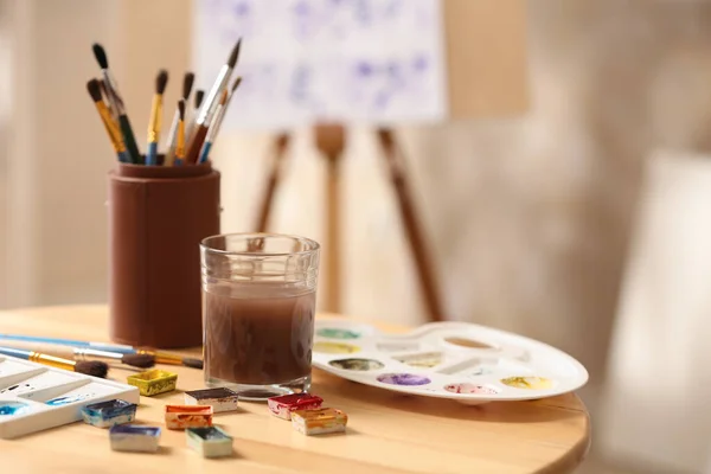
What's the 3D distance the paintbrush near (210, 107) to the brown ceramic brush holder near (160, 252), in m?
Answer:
0.099
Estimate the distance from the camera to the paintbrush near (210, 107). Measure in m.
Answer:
1.060
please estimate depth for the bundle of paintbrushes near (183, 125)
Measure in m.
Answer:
1.068
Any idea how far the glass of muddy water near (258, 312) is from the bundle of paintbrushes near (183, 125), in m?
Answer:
0.176
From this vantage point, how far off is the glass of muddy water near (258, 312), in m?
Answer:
0.949
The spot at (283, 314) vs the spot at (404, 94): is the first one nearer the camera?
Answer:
Yes.
